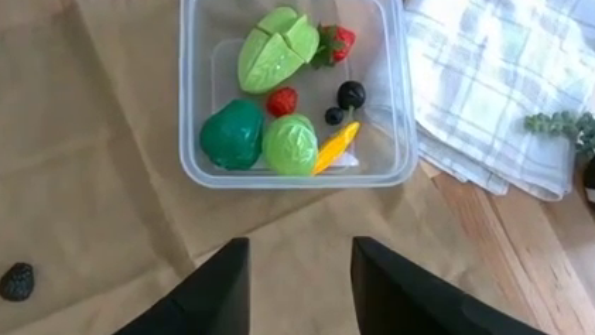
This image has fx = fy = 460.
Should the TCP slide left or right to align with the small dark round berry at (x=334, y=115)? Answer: right
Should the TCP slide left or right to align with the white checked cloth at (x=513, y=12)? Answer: right
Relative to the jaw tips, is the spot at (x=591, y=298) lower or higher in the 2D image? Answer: lower
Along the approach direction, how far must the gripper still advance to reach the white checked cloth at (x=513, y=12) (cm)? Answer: around 36.5 cm
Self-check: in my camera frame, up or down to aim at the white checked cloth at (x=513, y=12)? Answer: up
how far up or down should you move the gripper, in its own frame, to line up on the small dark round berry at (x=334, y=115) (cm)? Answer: 3.1 cm down
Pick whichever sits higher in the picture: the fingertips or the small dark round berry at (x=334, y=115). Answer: the small dark round berry at (x=334, y=115)
